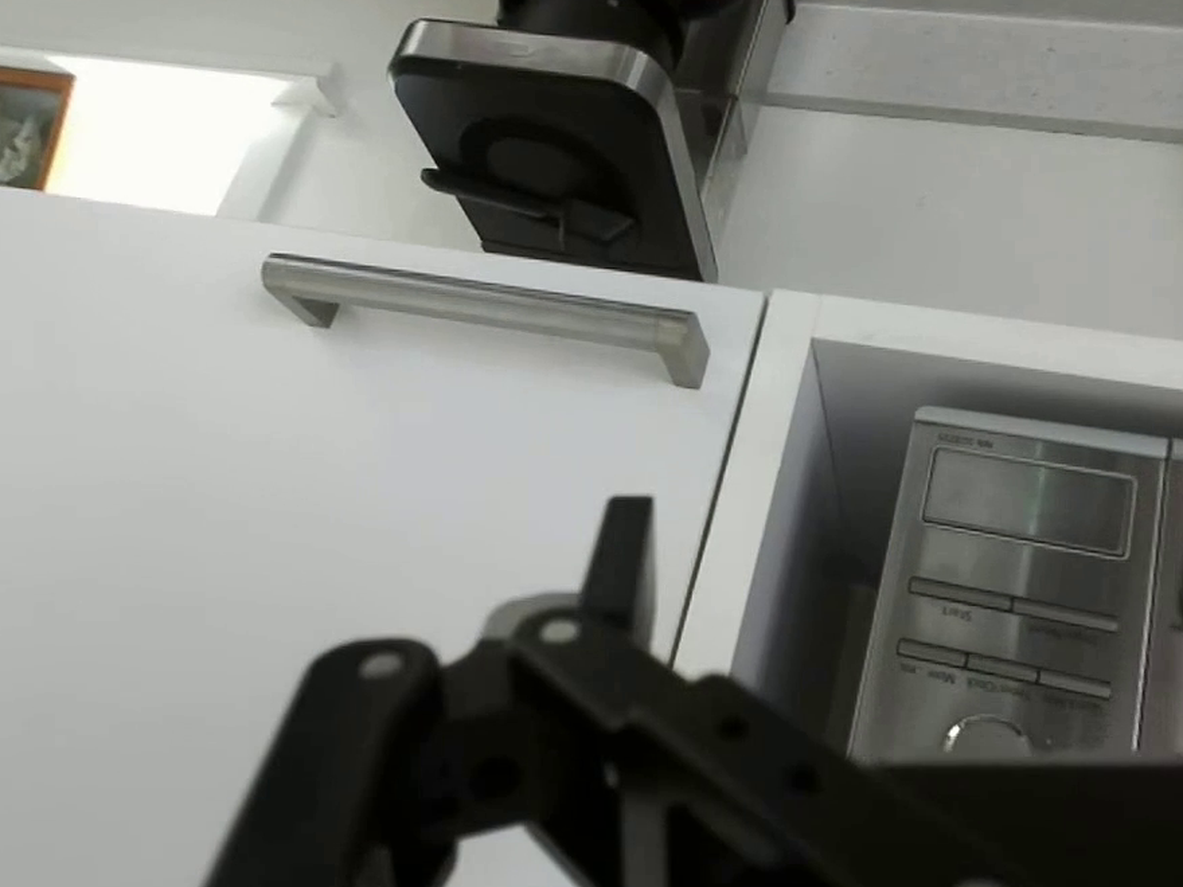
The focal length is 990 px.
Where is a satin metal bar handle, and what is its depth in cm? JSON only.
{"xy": [312, 284], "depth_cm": 36.9}
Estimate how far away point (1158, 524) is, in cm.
32.9
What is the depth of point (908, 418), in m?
0.41
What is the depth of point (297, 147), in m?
0.96
